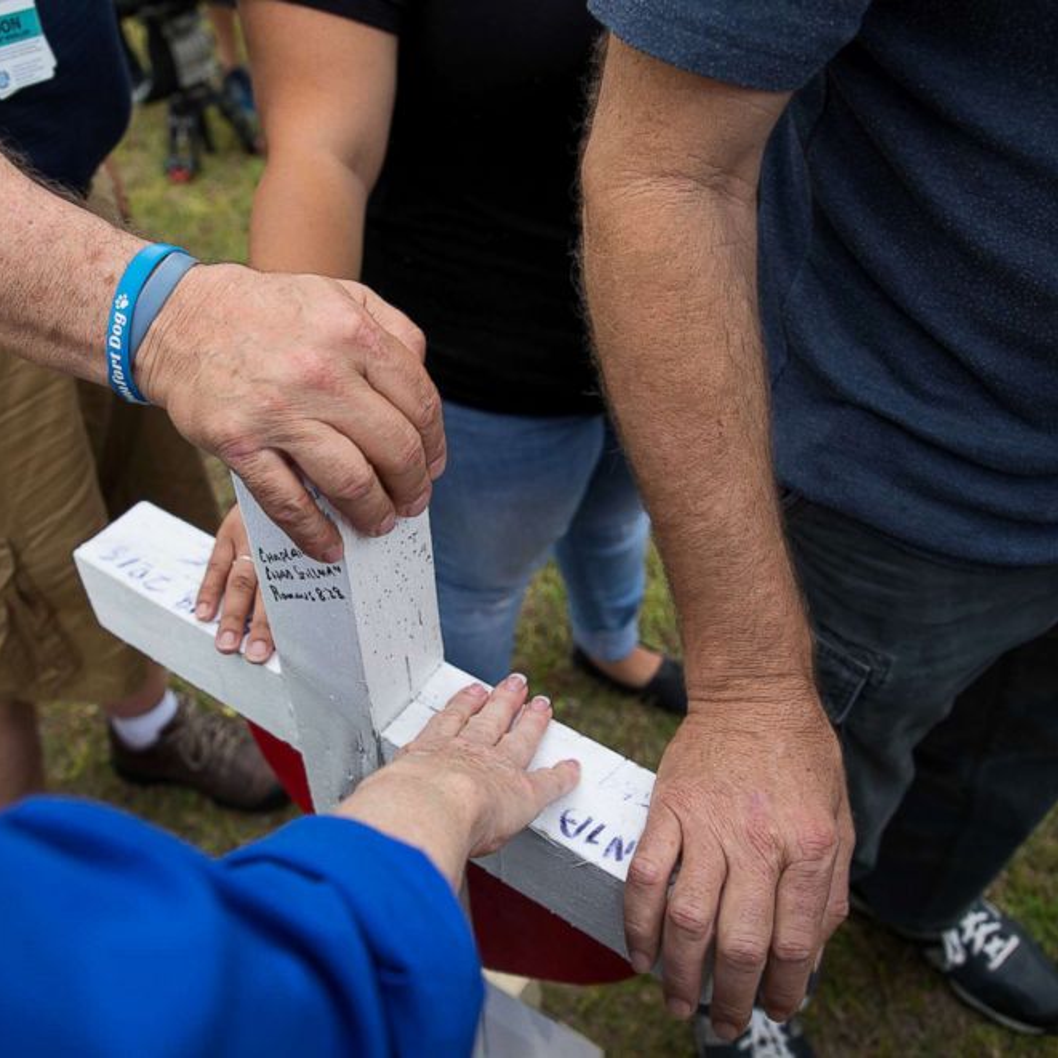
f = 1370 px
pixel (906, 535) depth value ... 37.1 in
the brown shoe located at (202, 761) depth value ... 65.2 in
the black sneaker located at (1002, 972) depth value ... 54.6 in
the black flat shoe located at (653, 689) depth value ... 68.7 in
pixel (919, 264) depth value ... 34.1 in
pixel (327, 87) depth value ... 39.8 in
